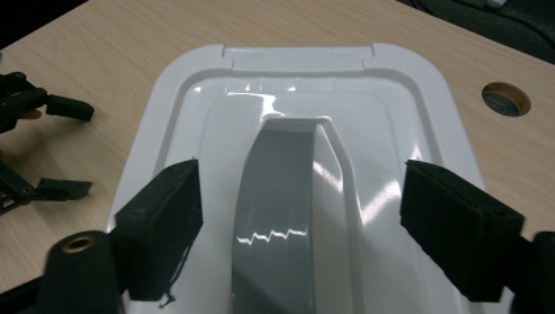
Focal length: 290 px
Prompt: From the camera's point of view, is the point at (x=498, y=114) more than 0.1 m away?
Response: Yes

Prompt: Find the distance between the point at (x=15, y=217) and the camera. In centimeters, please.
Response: About 27.2 cm

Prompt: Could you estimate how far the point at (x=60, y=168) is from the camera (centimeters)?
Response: About 29.5 cm

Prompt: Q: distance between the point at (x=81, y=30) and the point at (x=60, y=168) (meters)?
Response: About 0.221 m

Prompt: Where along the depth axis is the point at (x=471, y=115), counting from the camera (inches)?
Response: About 12.1 in

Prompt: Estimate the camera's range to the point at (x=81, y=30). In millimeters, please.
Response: About 397 mm

